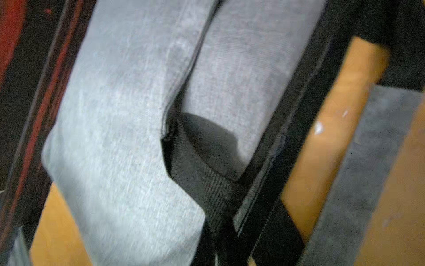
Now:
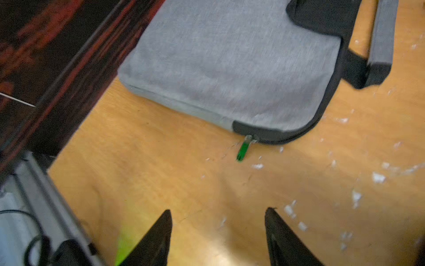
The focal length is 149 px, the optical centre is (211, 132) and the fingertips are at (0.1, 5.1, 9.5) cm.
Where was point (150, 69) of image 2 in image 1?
[61, 160]
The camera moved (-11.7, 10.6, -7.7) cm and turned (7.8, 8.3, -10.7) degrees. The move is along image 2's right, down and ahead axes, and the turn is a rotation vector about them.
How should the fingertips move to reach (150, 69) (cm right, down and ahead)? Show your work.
Same point in image 1: (61, 160)
Lens distortion: small
Corrected for the turn = (61, 160) rotated by (-7.8, -8.3, 10.7) degrees = (-1, 152)
Parallax in x = -1 − 150 = -151 px
Pixels from centre = -1 − 211 = -212 px
Depth = (focal length × move right − pixels from centre × move ahead) / parallax = (149 × (-11.7) − (-212) × (-7.7)) / (-151) = (-1743.3 − 1632.4) / (-151) = -3375.7 / (-151) = 22.4 cm
Right of the camera ≈ -9.2 cm
Down from the camera ≈ -8.8 cm
Offset = (right, down, depth) − fingertips = (-9.2, -8.8, 22.4) − (0.1, 5.1, 9.5) = (-9.3, -13.9, 12.9) cm
Between the fingers? no
